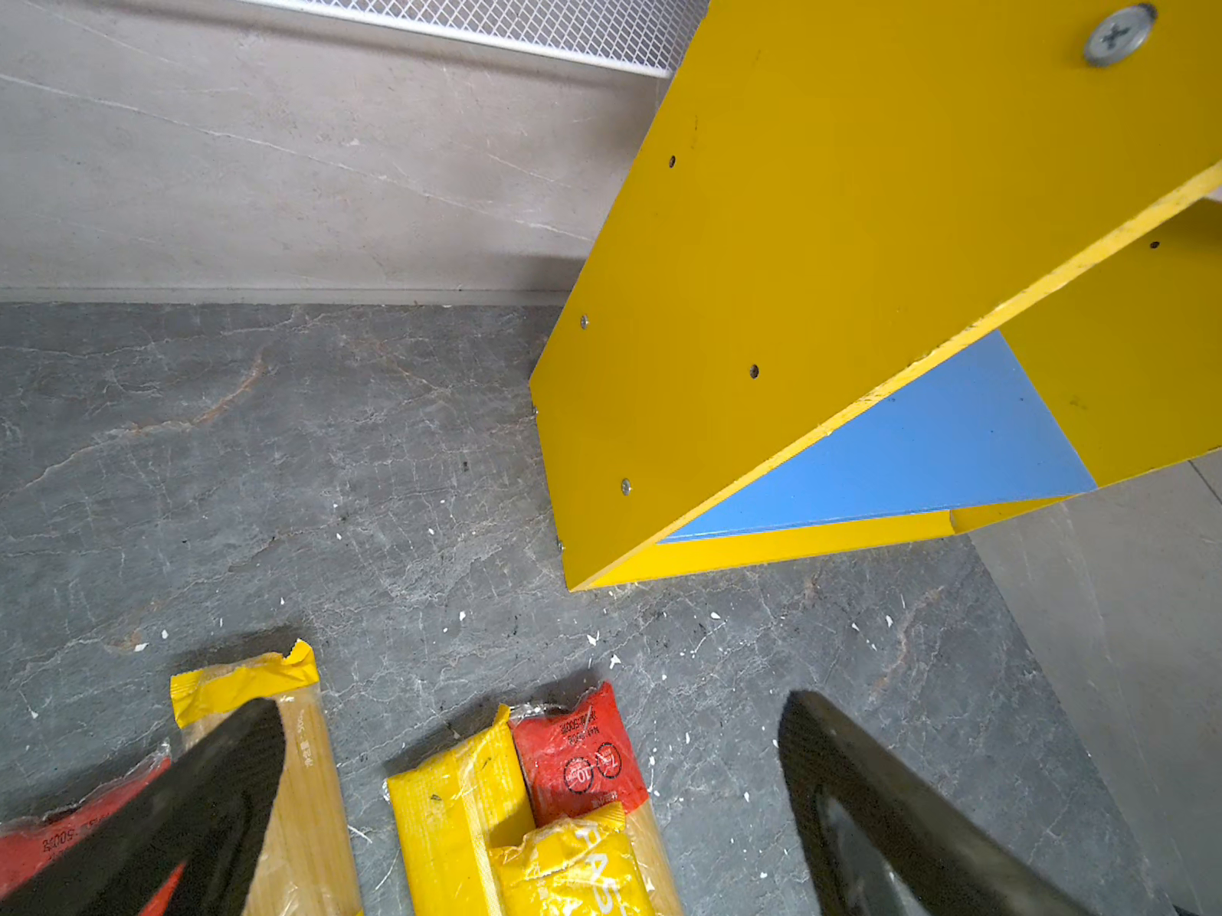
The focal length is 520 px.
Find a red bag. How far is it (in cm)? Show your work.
Location: (578, 760)
Edges: (527, 776), (630, 743)
Size in the image = √((630 − 527)² + (776 − 743)²) = 108 px
Physical size ≈ 7.8 cm
Distance from the camera = focal length × physical size ÷ size in the image = 520 × 7.8 ÷ 108 = 37.6 cm
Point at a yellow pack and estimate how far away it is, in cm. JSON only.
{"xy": [568, 875], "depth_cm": 31.3}
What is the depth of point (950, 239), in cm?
15.3
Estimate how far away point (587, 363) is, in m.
0.397
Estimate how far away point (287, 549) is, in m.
0.394
